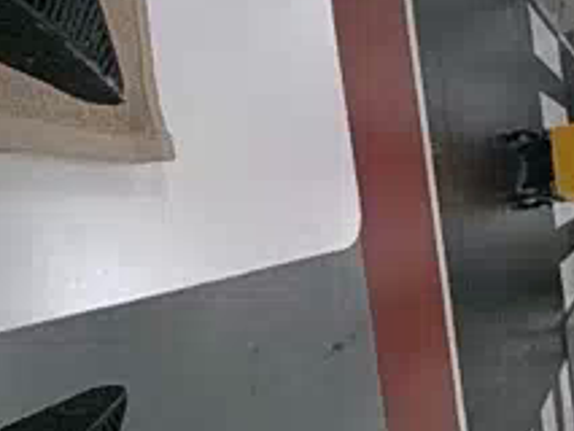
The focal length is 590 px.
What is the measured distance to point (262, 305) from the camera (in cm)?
172.3

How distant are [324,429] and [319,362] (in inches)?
8.71

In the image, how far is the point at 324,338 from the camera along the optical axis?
198.2 centimetres

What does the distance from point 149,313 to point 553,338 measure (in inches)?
197.24

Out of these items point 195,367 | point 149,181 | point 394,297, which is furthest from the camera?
point 394,297

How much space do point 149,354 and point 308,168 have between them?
0.98m

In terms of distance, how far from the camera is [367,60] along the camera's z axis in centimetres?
253.3

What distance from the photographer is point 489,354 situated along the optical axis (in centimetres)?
357.0

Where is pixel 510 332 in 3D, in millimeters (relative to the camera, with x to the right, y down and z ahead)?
(1621, 850, 4050)

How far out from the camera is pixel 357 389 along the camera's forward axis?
83.31 inches

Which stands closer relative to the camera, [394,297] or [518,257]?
[394,297]

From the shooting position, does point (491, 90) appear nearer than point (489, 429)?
No

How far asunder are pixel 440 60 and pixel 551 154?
1597 millimetres

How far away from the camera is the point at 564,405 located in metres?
5.39

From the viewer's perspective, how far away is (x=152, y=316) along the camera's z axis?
1382 millimetres

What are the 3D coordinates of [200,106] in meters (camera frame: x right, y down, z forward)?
(-0.057, -0.074, 0.412)

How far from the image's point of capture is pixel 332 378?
6.501 feet

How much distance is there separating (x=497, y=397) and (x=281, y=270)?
246.8cm

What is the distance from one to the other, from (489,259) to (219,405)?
8.935 ft

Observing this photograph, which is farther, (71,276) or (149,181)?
(149,181)

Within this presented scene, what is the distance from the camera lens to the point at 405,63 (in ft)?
9.53

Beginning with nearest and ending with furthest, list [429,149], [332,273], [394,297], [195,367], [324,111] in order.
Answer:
[324,111], [195,367], [332,273], [394,297], [429,149]

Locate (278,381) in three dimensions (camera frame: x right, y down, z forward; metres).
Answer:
(-0.021, 0.494, 1.732)
